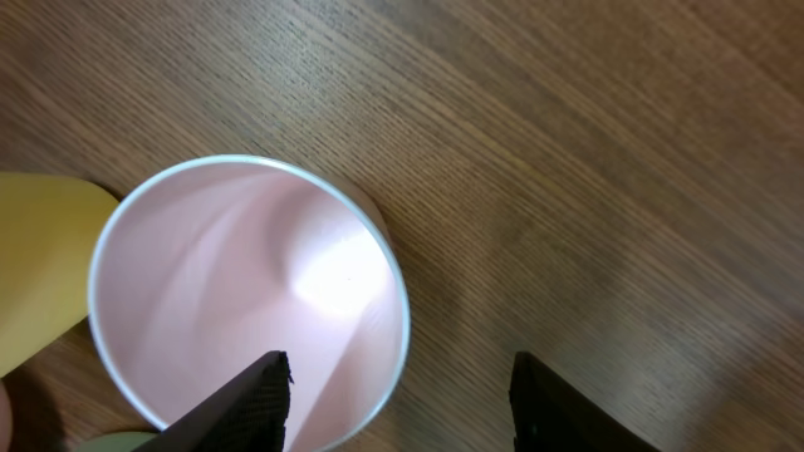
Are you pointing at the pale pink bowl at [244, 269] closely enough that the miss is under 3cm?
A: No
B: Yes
A: No

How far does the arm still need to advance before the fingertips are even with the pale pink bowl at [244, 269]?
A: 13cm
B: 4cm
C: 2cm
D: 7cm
D: 7cm

